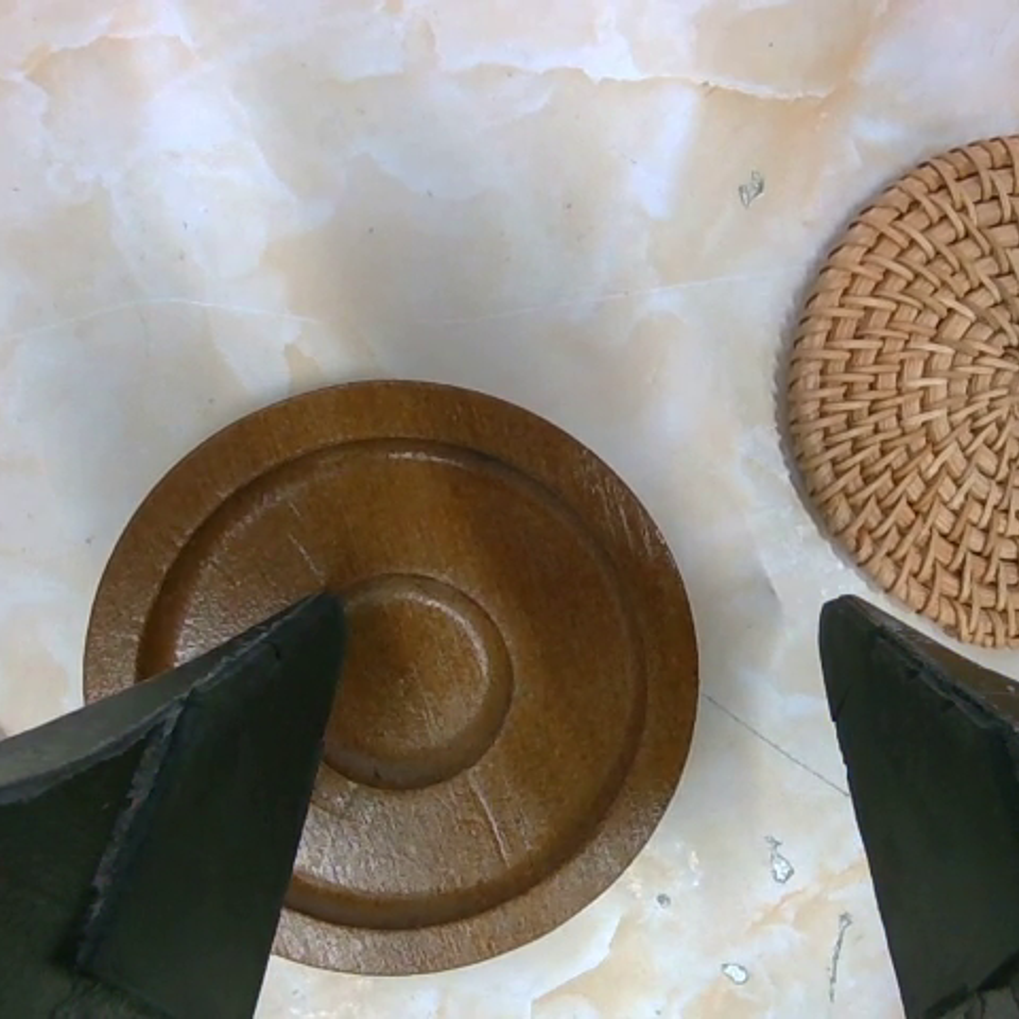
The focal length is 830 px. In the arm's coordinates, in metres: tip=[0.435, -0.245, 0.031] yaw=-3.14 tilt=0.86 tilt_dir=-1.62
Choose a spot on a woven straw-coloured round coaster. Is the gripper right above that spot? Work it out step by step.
Woven straw-coloured round coaster: at (1015, 415)
Where the gripper would land: (579, 614)
Gap right in the image: about 0.085 m
Gap up in the image: about 0.037 m
Image right, in the arm's axes = (cos(yaw), sin(yaw)) = (cos(-3.14), sin(-3.14)) = (-1.000, -0.002)
Image up, in the arm's axes = (-sin(yaw), cos(yaw)) = (0.002, -1.000)
Move = gap right * image right + gap up * image up = 0.085 * (-1.000, -0.002) + 0.037 * (0.002, -1.000) = (-0.085, -0.037) m
Goal = tip + move = (0.435, -0.245) + (-0.085, -0.037) = (0.350, -0.282) m
Distance to move = sqrt((-0.085)^2 + (-0.037)^2) = 0.093 m
Lined up (within 0.02 m)? 0.093 >= 0.02, so no
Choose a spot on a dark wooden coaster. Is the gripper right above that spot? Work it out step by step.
Dark wooden coaster: at (506, 744)
Where the gripper would land: (579, 614)
Gap right in the image: about -0.014 m
Gap up in the image: about -0.025 m
Image right, in the arm's axes = (cos(yaw), sin(yaw)) = (cos(-3.14), sin(-3.14)) = (-1.000, -0.002)
Image up, in the arm's axes = (-sin(yaw), cos(yaw)) = (0.002, -1.000)
Move = gap right * image right + gap up * image up = -0.014 * (-1.000, -0.002) + (-0.025) * (0.002, -1.000) = (0.014, 0.025) m
Goal = tip + move = (0.435, -0.245) + (0.014, 0.025) = (0.449, -0.220) m
Distance to move = sqrt(0.014^2 + 0.025^2) = 0.029 m
Lined up (within 0.02 m)? 0.029 >= 0.02, so no
